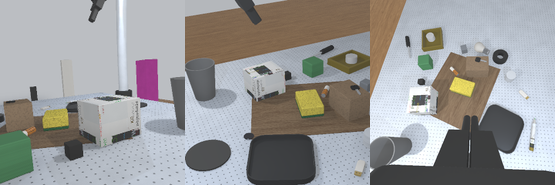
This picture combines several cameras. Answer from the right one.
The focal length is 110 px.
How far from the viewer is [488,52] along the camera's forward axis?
478 mm

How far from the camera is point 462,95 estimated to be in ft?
1.507

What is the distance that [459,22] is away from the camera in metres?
0.593

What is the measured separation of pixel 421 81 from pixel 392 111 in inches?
6.81

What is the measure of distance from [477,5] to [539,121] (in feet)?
2.273

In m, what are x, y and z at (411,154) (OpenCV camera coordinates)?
(-0.189, 0.231, 0.418)

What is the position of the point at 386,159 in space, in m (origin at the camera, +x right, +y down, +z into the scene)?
(-0.244, 0.217, 0.371)

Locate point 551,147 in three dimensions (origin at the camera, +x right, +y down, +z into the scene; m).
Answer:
(0.318, 0.196, 0.353)

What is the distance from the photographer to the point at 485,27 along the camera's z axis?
1.838 ft

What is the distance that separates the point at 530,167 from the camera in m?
0.346

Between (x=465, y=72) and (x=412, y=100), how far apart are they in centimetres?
24.1

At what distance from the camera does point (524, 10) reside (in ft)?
1.846

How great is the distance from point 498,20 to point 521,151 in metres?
0.634

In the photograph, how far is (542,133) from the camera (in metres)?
0.370

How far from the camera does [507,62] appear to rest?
0.479m

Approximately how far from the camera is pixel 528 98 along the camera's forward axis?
416mm

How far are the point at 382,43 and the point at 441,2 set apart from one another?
1.799 metres
